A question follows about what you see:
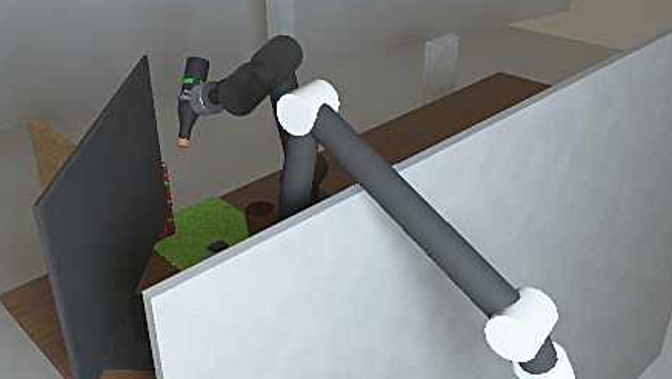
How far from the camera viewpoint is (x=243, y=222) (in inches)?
69.57

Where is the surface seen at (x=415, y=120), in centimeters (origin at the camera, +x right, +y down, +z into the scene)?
(25.6, -22.1, 230.3)

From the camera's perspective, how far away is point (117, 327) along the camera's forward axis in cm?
124.4

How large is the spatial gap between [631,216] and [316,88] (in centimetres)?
119.8

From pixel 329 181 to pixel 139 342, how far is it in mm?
771

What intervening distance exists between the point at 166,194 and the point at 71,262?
0.64 meters

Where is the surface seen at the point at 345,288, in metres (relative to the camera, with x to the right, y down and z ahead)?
(0.014, 0.154, 1.108)

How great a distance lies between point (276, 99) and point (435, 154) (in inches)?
23.89

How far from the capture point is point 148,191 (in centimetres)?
144.8

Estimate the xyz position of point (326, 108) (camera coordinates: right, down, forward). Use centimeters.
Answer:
(-1.4, -11.9, 103.8)

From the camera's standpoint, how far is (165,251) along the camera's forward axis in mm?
1653

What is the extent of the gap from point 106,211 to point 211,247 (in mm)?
496

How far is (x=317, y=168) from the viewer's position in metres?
1.75

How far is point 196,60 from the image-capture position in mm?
1767

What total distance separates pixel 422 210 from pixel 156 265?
84.7cm

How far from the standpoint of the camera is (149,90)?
145.7cm

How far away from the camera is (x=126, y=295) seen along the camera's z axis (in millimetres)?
1299

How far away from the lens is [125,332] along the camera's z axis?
1.37m
